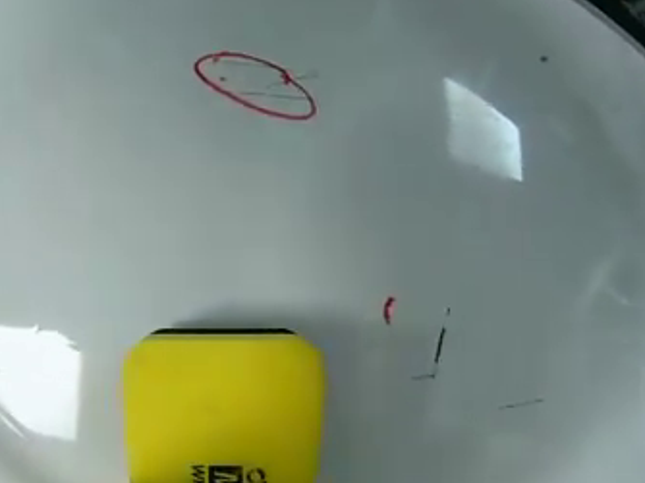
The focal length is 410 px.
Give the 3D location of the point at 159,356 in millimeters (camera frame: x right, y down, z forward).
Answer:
(-35, 24, 80)

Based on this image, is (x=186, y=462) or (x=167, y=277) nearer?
(x=186, y=462)

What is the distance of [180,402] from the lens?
79 mm

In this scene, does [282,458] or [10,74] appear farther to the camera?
[10,74]

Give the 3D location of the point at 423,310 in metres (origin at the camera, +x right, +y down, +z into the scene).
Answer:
(0.035, 0.022, 0.135)

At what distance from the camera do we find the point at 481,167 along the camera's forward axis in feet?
0.50

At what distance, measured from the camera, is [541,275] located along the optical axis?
15.1 centimetres

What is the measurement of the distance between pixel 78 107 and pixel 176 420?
0.11m

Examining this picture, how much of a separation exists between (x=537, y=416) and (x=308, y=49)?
0.17 m

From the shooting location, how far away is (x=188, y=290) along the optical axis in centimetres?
11.9

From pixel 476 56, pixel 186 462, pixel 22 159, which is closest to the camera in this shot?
pixel 186 462

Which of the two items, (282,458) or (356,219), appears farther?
(356,219)

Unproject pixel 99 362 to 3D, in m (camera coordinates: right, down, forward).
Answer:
(-0.069, 0.036, 0.108)

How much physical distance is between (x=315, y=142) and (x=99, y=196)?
74mm

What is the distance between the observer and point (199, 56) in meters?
0.13

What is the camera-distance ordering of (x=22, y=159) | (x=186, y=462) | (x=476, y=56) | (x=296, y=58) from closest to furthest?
(x=186, y=462)
(x=22, y=159)
(x=296, y=58)
(x=476, y=56)

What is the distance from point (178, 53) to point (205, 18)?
0.80 inches

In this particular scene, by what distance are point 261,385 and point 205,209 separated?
0.06m

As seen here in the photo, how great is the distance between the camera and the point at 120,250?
116 mm

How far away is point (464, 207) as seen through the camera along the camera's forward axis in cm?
14.6

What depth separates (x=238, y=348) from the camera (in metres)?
0.09

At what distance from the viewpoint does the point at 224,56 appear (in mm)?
136

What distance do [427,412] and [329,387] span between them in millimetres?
38
